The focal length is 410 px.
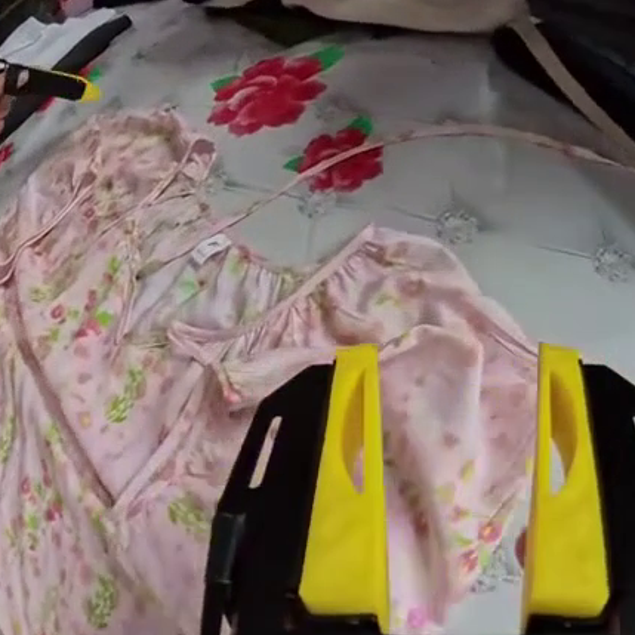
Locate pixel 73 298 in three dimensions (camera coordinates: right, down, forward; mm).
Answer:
(-227, -21, 363)

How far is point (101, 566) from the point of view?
0.816ft

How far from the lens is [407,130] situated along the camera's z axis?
0.352 metres

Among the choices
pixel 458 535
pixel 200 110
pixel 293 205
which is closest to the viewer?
pixel 458 535

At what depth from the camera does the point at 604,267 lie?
9.71 inches

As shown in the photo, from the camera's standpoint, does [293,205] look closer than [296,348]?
No

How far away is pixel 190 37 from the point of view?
22.33 inches

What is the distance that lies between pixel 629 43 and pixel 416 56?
0.226 meters

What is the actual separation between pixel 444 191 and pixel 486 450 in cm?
20.1

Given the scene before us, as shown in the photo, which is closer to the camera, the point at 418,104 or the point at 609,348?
the point at 609,348

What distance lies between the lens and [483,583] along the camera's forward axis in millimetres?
188

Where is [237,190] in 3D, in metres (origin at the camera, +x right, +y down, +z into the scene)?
(-0.075, -0.113, 0.372)

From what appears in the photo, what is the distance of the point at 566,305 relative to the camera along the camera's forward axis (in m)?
0.244

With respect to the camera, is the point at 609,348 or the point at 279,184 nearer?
the point at 609,348

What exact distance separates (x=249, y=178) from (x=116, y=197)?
156mm

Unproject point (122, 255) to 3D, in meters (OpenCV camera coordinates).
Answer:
(-0.181, -0.058, 0.372)

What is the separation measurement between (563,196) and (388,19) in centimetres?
30.4

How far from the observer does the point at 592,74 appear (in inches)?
11.42

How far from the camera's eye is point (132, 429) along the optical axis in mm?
287

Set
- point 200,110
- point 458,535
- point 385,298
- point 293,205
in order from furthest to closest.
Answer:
point 200,110
point 293,205
point 385,298
point 458,535

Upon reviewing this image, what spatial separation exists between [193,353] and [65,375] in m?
0.115

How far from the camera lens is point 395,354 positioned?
25.0cm

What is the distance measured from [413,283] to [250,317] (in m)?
0.116
